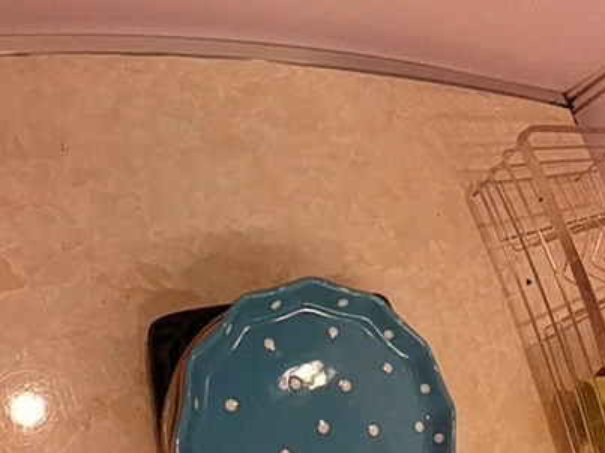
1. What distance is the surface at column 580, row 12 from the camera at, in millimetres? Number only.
585
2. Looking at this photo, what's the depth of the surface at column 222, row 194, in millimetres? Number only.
415
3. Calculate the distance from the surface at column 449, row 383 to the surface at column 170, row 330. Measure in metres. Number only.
0.250
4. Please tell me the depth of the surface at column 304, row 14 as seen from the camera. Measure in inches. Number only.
19.7
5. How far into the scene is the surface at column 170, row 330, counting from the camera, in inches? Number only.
12.9
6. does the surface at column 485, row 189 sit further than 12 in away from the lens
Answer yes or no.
Yes.
